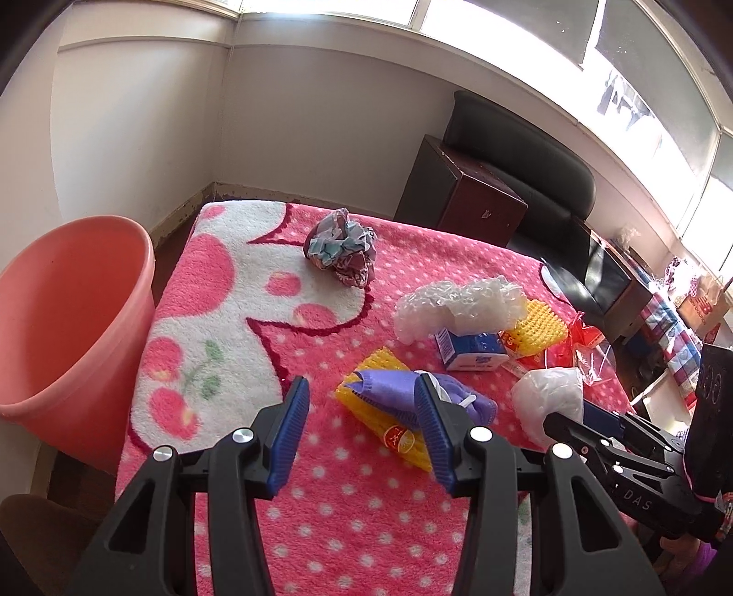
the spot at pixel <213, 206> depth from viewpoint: 26.5 centimetres
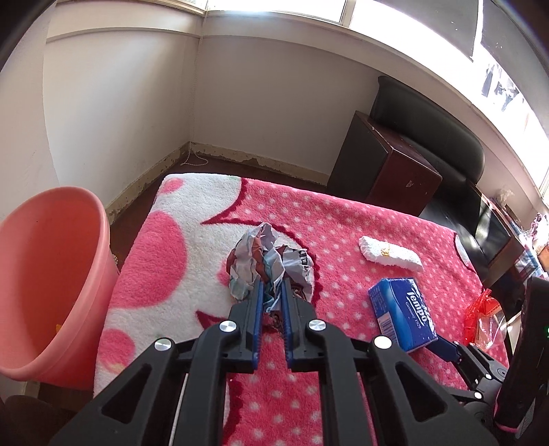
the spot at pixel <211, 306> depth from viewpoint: 14.8 centimetres
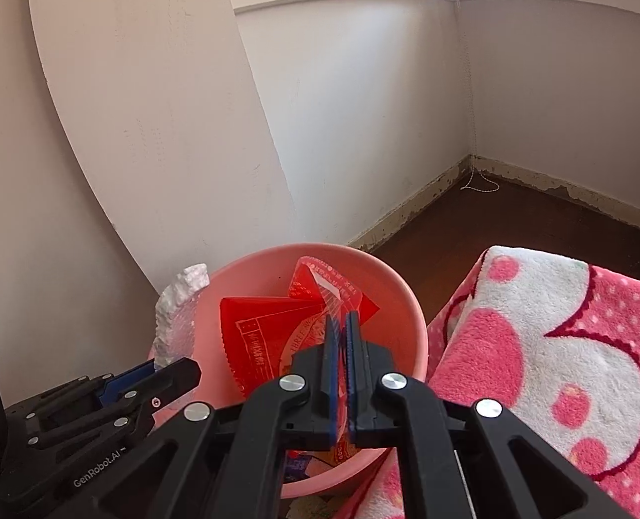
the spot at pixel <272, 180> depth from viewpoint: 48.0 centimetres
